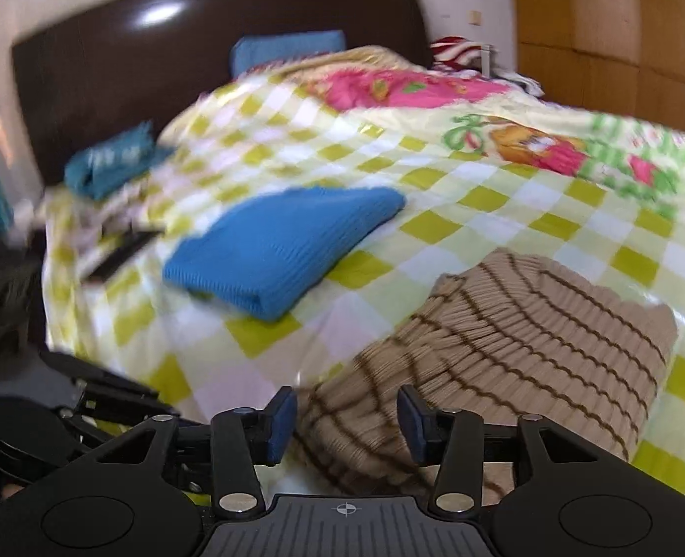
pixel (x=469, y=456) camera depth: 6.9cm
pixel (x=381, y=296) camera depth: 33.5cm
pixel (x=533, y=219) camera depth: 41.1cm
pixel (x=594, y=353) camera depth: 20.0cm
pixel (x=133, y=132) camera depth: 80.2cm
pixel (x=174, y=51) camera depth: 84.0cm
